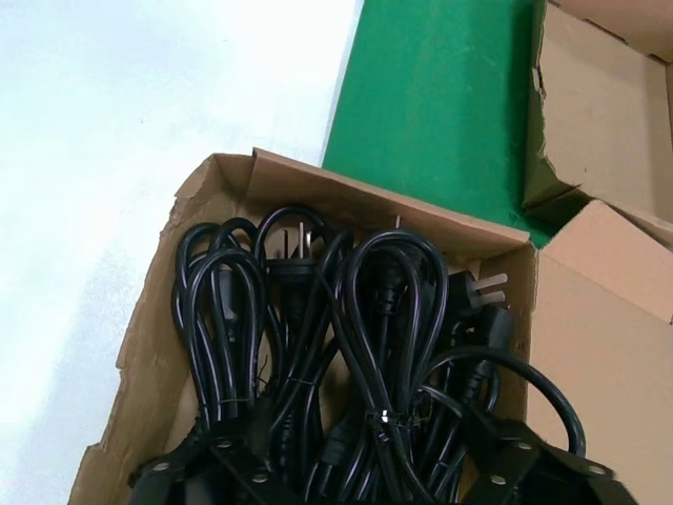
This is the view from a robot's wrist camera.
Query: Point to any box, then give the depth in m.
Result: (x=158, y=358), 0.208 m
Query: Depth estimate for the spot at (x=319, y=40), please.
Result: 0.316 m
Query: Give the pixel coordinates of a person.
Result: Can't see any person
